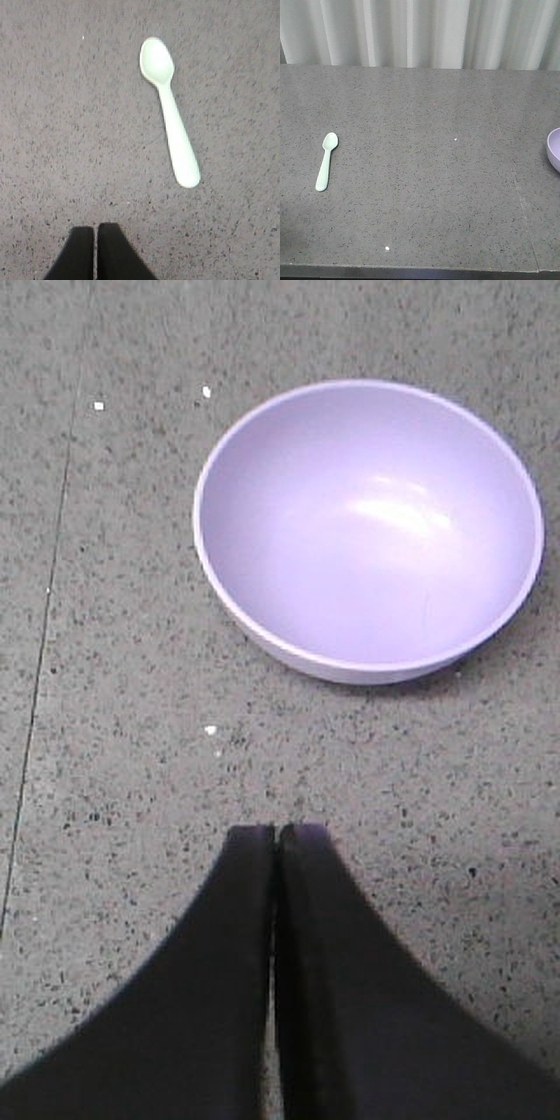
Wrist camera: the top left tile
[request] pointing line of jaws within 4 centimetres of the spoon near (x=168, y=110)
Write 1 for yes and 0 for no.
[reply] 0
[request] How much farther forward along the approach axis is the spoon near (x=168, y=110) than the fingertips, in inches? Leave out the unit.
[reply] 10.2
